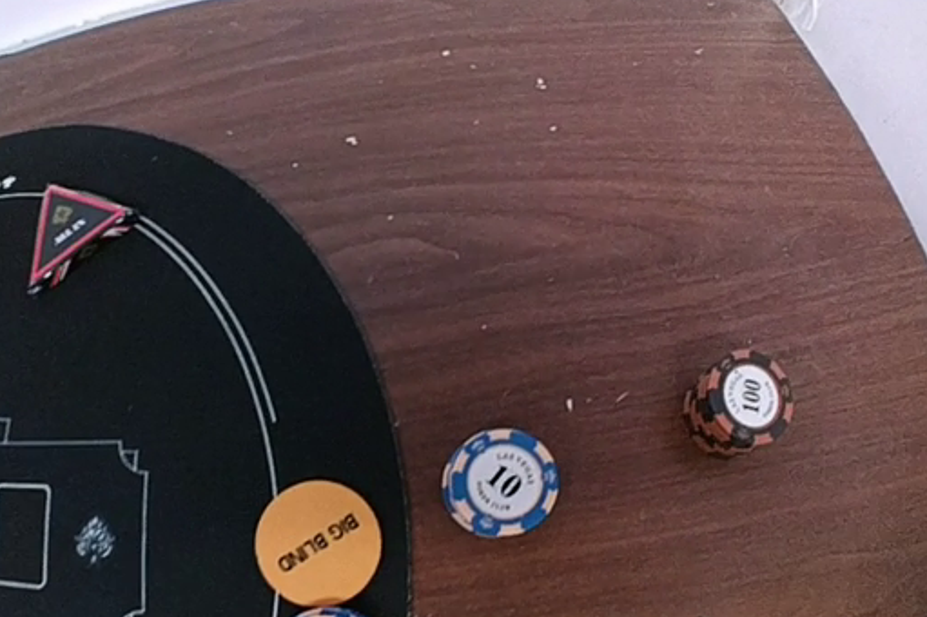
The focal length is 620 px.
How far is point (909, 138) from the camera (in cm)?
31.0
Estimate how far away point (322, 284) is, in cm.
27.0
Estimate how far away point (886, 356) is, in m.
0.254
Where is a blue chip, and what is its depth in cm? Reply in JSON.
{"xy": [503, 481], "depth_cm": 22.0}
